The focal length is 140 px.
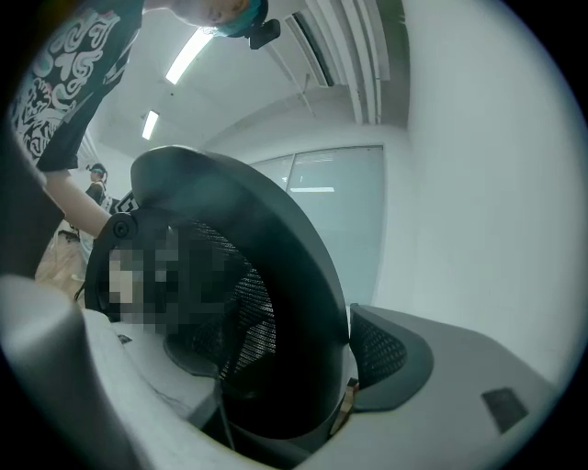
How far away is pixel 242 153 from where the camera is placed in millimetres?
2317

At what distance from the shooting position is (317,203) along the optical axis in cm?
141.4

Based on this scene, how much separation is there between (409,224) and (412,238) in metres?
0.12

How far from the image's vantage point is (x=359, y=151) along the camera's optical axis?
51.07 inches

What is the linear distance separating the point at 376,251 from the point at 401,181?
2.286ft

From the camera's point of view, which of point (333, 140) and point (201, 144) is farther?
point (201, 144)

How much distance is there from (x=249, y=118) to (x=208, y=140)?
1.48 meters

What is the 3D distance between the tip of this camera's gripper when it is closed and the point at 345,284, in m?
1.19

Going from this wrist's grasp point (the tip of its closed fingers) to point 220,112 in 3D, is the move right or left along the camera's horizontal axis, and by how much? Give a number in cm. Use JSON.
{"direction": "left", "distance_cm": 144.4}

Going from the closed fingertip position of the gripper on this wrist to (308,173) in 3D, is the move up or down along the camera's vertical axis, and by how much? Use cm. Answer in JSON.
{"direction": "up", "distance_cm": 76.3}

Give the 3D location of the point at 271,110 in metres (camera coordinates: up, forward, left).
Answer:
(2.270, 2.045, 0.422)

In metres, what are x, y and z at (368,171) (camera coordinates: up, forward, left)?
(0.622, 1.218, -0.742)

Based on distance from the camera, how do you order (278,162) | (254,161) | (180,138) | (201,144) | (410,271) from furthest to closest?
1. (201,144)
2. (180,138)
3. (254,161)
4. (278,162)
5. (410,271)

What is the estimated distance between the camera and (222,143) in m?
2.91

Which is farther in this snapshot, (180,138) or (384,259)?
(180,138)

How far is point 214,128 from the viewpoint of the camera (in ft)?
7.98

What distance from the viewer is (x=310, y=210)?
1431 millimetres

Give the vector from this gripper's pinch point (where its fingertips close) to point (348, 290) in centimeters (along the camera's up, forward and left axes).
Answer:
(-44.2, 100.2, -47.7)

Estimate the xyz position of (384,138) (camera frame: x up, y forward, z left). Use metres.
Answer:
(1.038, 1.174, -0.978)

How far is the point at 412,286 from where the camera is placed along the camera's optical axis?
81.1 cm

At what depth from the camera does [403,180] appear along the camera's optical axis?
3.381 ft

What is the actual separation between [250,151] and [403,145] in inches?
90.57

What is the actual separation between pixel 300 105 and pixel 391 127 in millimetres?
1589

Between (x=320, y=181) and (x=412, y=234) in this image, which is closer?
(x=412, y=234)

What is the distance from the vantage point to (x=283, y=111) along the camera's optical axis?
2.04 m

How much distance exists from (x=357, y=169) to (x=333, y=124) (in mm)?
827

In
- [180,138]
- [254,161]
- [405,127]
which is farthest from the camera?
[180,138]
